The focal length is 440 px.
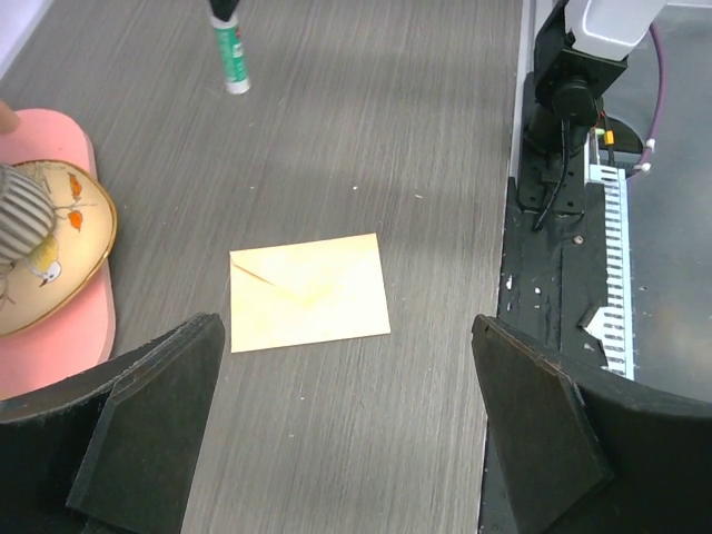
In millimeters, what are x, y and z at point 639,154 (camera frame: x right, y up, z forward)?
(325, 133, 498)

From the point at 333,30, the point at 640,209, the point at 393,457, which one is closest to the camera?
the point at 393,457

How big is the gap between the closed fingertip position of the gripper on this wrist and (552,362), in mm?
70

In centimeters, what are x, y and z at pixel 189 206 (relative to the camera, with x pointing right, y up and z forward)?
(-19.4, 7.3, 50.5)

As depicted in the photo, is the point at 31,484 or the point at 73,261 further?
the point at 73,261

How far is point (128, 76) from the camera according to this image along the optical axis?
595 millimetres

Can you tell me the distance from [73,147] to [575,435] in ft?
1.966

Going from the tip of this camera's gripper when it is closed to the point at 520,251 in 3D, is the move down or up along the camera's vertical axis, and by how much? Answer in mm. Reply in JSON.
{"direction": "up", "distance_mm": 36}

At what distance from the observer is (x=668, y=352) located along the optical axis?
0.409 meters

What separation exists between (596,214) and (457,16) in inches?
13.58

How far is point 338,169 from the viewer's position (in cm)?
51.4

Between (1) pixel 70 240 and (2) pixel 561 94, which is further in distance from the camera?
(1) pixel 70 240

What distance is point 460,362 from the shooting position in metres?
0.418

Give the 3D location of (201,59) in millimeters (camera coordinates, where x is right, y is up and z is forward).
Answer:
(-214, 290, 599)

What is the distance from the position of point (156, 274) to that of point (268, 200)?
14.7 cm

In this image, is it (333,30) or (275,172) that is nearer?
(275,172)

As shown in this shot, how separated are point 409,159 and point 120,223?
345mm

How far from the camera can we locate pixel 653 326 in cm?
41.9

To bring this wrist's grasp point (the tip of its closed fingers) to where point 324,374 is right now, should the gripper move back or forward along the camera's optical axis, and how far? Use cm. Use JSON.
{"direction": "forward", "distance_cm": 27.2}

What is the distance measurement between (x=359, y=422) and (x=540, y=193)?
309mm

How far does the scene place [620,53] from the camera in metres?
0.360

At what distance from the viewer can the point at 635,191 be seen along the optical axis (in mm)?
478

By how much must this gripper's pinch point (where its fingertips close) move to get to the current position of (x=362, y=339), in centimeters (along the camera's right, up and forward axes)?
(0.8, -5.2, 28.4)

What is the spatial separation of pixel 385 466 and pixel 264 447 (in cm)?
11.2

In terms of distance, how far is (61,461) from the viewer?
0.066 m

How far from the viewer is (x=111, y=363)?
9.8cm

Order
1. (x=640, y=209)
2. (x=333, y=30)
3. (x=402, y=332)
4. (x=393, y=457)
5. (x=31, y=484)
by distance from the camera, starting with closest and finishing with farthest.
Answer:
1. (x=31, y=484)
2. (x=393, y=457)
3. (x=402, y=332)
4. (x=640, y=209)
5. (x=333, y=30)
